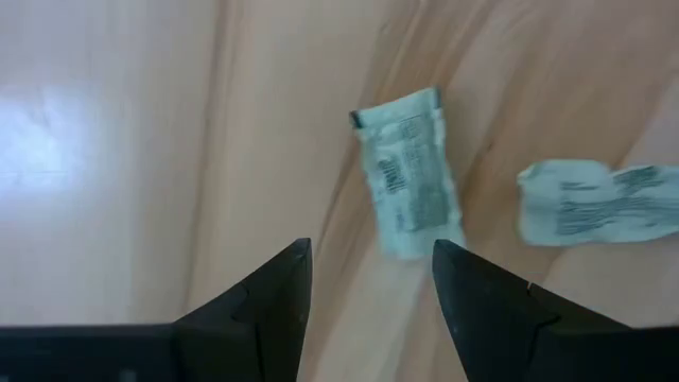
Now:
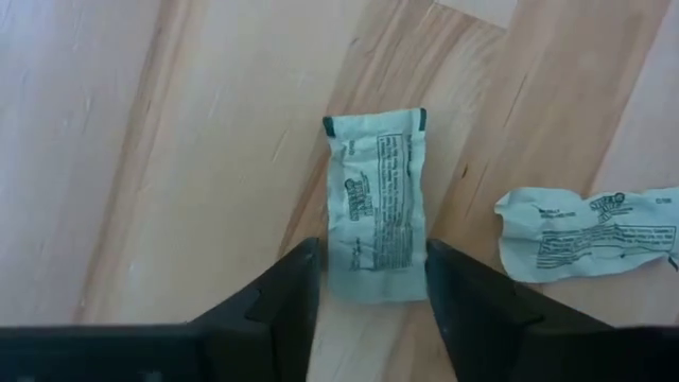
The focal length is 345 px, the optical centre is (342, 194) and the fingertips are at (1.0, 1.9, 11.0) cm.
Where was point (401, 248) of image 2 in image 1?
[436, 211]
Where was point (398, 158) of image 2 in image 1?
[421, 136]
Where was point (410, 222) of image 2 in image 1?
[441, 188]
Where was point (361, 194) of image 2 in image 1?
[394, 172]
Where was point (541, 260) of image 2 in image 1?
[562, 226]
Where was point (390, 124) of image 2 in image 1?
[409, 109]
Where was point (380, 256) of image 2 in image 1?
[418, 220]
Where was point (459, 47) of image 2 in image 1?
[491, 20]
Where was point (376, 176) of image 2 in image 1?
[404, 155]
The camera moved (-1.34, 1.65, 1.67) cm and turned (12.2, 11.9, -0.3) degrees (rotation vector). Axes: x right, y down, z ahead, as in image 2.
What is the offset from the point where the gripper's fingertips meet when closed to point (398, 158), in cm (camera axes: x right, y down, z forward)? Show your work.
In image 1: (421, 136)
Lens distortion: small
Corrected for the turn = (421, 136) rotated by (-12.2, -11.9, 0.3) degrees = (347, 211)
Shift in y = 211 − 158 = 53 px
Pixels from centre = 211 − 194 = 17 px
Depth = (focal length × move down − pixels from centre × move ahead) / shift = (345 × 1.65 − 17 × 1.67) / 53 = (569.25 − 28.39) / 53 = 540.86 / 53 = 10.2 cm
Right of the camera = (x − centre x) × depth / focal length = (398 − 342) × 10.2 / 345 = 1.7 cm
Down from the camera = (y − centre y) × depth / focal length = (158 − 194) × 10.2 / 345 = -1.1 cm
Offset = (right, down, depth) − fingertips = (1.7, -1.1, 10.2) − (1.0, 1.9, 11.0) = (0.7, -3.0, -0.8) cm
Between the fingers? no
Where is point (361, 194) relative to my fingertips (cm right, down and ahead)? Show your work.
In image 1: (394, 172)
Lens distortion: small
Corrected for the turn = (394, 172) rotated by (-12.2, -11.9, 0.3) degrees = (322, 246)
Shift in y = 246 − 194 = 52 px
Pixels from centre = 246 − 194 = 52 px
Depth = (focal length × move down − pixels from centre × move ahead) / shift = (345 × 1.65 − 52 × 1.67) / 52 = (569.25 − 86.84) / 52 = 482.41 / 52 = 9.3 cm
Right of the camera = (x − centre x) × depth / focal length = (361 − 342) × 9.3 / 345 = 0.5 cm
Down from the camera = (y − centre y) × depth / focal length = (194 − 194) × 9.3 / 345 = 0.0 cm
Offset = (right, down, depth) − fingertips = (0.5, 0.0, 9.3) − (1.0, 1.9, 11.0) = (-0.5, -1.9, -1.7) cm
Between the fingers? no
